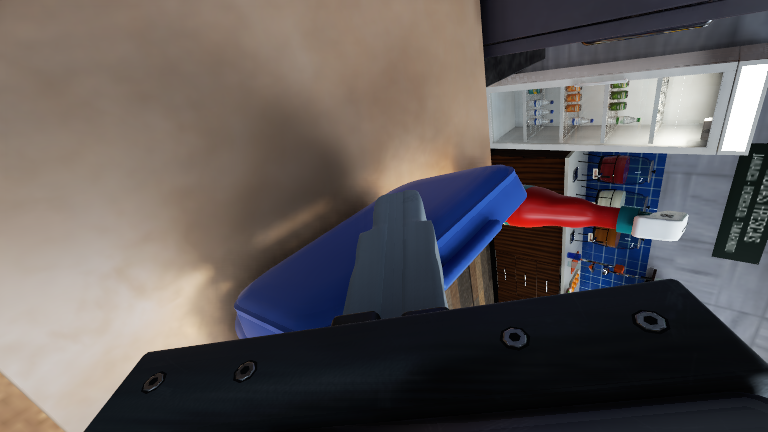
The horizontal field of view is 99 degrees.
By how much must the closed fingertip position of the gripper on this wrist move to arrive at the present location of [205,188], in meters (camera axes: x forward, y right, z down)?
(0.098, -0.144, -0.019)

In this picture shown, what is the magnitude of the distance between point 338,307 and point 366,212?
0.468ft

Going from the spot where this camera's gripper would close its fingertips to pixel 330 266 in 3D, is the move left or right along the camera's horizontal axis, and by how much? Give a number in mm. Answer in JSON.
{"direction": "left", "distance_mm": 40}

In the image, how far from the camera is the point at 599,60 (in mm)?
2985

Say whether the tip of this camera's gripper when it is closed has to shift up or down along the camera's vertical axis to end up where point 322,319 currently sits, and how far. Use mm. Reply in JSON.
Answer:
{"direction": "down", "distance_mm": 48}

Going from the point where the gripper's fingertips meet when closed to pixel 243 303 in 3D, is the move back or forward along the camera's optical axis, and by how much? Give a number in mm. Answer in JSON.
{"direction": "forward", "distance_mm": 54}

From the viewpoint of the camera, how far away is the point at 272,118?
0.280 meters

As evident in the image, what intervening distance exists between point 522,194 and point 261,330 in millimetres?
198

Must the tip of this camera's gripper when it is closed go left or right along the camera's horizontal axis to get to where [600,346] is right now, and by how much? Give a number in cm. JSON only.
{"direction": "right", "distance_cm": 2.5}

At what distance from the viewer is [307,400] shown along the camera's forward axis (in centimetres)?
5.5

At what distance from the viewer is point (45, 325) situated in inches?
7.81

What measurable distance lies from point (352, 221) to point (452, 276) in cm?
12.0

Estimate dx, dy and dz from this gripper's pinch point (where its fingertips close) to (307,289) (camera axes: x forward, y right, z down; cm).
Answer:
(2.4, -4.9, 4.2)

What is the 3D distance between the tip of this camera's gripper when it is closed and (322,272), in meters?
0.068

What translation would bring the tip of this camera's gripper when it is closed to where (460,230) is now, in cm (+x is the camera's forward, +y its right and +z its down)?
(4.3, 3.7, 1.1)

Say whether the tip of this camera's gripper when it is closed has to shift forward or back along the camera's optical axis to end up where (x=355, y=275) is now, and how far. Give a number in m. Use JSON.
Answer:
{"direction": "back", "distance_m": 0.050}

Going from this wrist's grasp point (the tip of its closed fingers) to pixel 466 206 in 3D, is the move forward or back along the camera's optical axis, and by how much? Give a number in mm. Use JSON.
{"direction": "forward", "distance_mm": 55}

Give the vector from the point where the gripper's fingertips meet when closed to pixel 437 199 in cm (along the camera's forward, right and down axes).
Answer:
(8.0, 3.0, -0.9)

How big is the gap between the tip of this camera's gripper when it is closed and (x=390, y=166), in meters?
0.251

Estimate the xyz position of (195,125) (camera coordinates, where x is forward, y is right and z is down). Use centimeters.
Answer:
(23.9, -13.6, -6.5)
